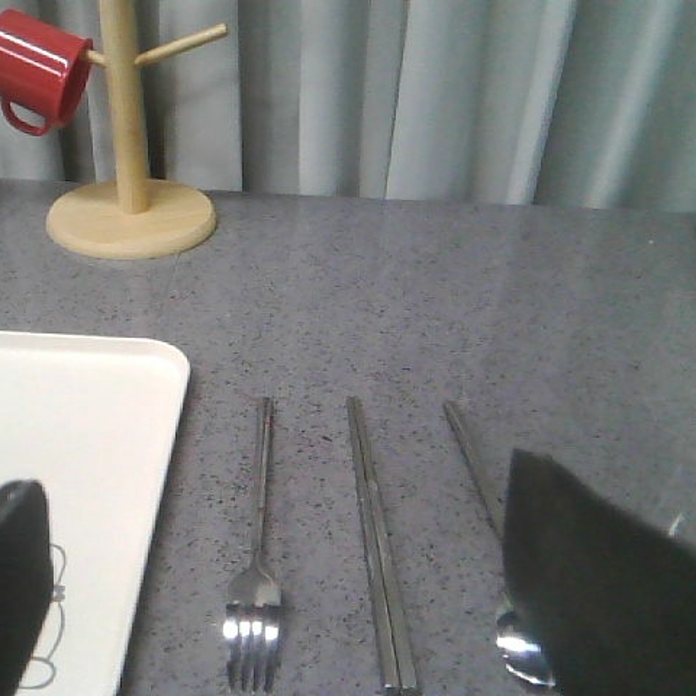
If this photo were flipped left-to-right, would the fork @ 253,598 appear to the left or right of the spoon @ 524,656?
right
Approaching the spoon @ 524,656 to sweep it apart from the fork @ 253,598: come at it from the right or left, in camera terms?
left
